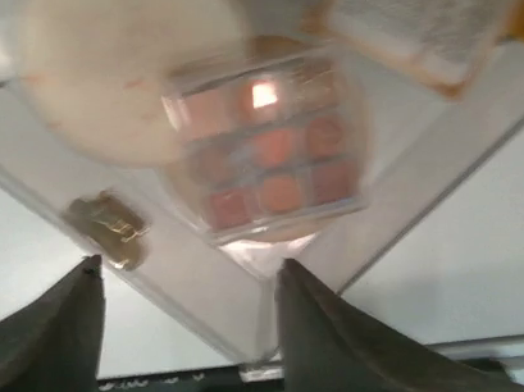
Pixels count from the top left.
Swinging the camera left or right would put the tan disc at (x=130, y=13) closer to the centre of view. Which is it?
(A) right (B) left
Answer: B
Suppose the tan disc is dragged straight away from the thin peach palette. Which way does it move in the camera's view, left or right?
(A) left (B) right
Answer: A
